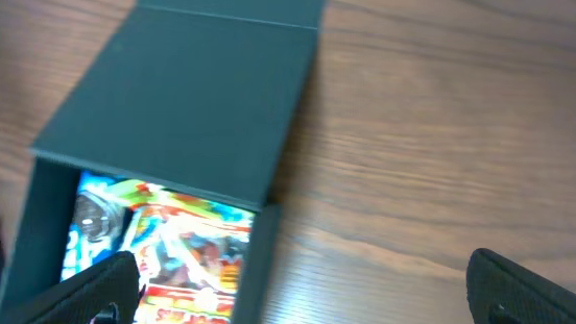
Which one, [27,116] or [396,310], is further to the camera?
[27,116]

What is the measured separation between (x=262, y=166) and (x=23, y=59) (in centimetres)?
32.9

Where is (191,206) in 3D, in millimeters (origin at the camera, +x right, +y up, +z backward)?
(-86, -40, -305)

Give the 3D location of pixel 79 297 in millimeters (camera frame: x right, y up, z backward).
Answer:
(-45, -29, -75)

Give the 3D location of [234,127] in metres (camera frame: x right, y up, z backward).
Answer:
(-0.043, 0.028, -0.271)

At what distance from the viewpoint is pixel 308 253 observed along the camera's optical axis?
0.312 metres

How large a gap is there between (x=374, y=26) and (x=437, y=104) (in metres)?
0.093

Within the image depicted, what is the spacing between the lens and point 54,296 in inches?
2.79

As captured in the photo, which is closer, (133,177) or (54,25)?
(133,177)

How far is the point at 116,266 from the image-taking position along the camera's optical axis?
0.289 feet

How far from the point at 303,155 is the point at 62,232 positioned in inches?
9.30

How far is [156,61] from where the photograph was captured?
1.029ft

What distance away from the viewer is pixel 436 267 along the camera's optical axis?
28.9 centimetres

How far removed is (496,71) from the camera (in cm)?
28.5

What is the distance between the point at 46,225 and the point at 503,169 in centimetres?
40.1

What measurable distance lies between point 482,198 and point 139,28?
0.360 m

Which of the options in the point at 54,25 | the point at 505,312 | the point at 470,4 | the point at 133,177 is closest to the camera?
the point at 505,312

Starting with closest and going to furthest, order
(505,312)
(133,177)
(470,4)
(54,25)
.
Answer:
(505,312) → (133,177) → (470,4) → (54,25)

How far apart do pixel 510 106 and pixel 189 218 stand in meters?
0.297

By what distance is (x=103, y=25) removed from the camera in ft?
1.194

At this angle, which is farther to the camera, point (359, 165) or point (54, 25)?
point (54, 25)

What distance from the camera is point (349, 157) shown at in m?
0.308

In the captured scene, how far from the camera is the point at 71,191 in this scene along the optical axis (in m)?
0.322
